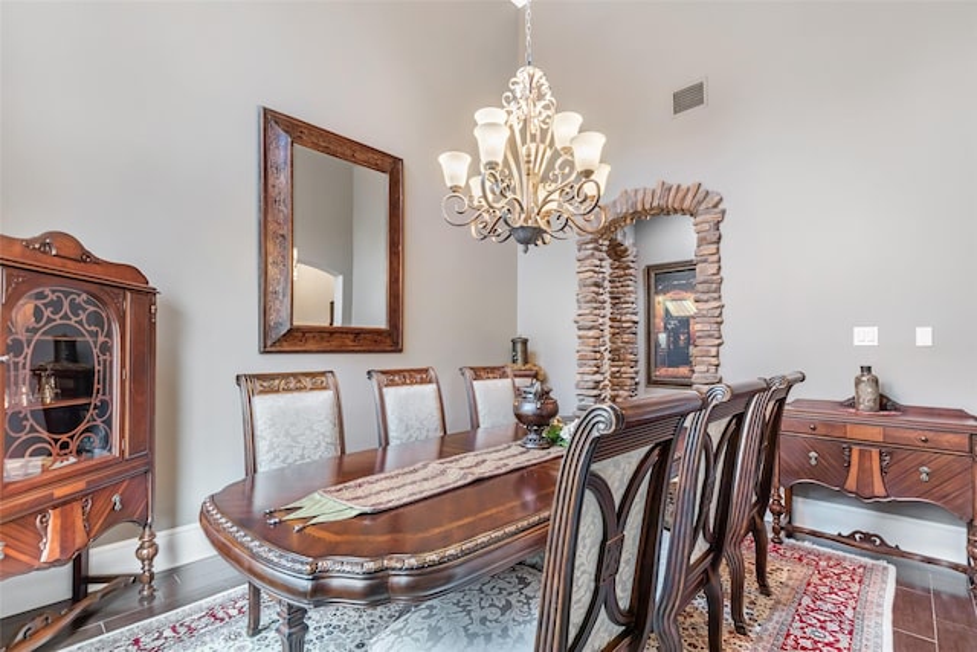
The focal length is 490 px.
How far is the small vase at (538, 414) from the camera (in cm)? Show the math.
Edge pixels: (536, 380), (536, 448)
True span ≈ 30.1 cm
Apparent span = 448 - 380 = 68 px
Depth = focal length * true span / apparent span = 490 * 30.1 / 68 = 216.9 cm
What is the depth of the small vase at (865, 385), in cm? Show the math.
Edge pixels: (868, 365), (867, 412)
True span ≈ 26.3 cm
Apparent span = sqrt((868 - 867)^2 + (412 - 365)^2) = 47 px
Depth = focal length * true span / apparent span = 490 * 26.3 / 47 = 274.2 cm
